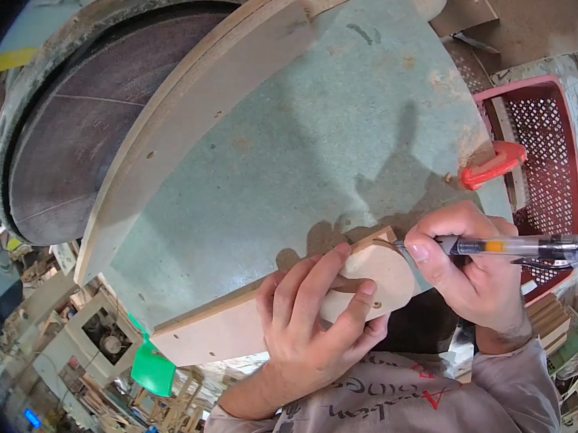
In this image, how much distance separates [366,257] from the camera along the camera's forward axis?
0.163 meters

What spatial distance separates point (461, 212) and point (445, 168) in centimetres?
5.6

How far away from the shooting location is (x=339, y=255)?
0.526 ft

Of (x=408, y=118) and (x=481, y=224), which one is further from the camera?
(x=408, y=118)

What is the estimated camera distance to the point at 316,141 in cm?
16.0

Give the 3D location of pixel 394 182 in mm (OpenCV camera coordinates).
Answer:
(74, -25, 157)

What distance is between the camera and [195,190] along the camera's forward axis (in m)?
0.195

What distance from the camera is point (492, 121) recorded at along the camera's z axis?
52.6cm

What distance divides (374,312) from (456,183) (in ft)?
0.404

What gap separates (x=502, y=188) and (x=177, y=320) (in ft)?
1.248

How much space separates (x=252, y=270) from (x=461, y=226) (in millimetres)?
170

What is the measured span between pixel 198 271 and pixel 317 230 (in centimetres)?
12.9

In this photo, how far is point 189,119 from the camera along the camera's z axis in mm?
169

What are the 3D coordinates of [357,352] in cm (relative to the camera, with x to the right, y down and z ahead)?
(5.5, 11.5, 17.2)

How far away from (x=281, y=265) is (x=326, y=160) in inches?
3.69

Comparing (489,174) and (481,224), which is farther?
(489,174)

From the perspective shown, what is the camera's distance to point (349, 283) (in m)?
0.174

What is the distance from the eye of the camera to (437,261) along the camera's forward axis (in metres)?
0.113

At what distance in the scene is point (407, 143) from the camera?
0.475ft

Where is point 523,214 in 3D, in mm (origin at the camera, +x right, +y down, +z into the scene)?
(891, -24, 593)
